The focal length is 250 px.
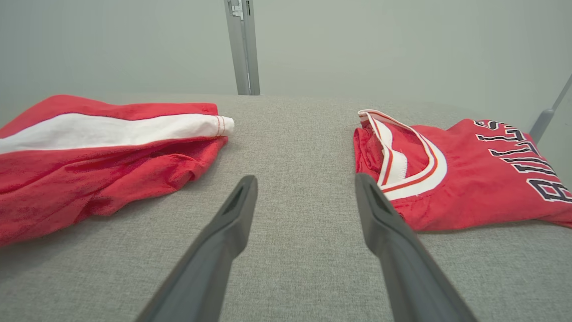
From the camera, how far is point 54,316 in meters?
0.167

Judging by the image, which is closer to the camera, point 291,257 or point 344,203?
point 291,257

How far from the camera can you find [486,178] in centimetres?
22.0

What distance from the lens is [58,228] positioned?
0.195 meters

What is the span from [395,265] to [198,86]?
0.843 metres

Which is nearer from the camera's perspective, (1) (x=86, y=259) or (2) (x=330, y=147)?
(1) (x=86, y=259)

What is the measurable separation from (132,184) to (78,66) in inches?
33.68

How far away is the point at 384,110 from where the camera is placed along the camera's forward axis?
1.349 feet

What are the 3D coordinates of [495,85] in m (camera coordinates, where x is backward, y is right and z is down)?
(-0.708, 0.643, -0.232)

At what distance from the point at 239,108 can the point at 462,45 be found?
670 mm

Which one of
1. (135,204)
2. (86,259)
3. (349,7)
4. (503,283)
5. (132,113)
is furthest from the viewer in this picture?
(349,7)

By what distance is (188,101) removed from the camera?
439 mm

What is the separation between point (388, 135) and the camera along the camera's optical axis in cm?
27.5

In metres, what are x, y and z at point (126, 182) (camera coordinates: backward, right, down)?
(-0.216, -0.137, 0.019)

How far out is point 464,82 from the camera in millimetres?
716

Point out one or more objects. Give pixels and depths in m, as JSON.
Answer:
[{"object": "garment", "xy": [78, 182], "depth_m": 0.200}]

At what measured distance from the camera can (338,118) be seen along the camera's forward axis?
378 millimetres

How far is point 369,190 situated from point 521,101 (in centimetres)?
97.9
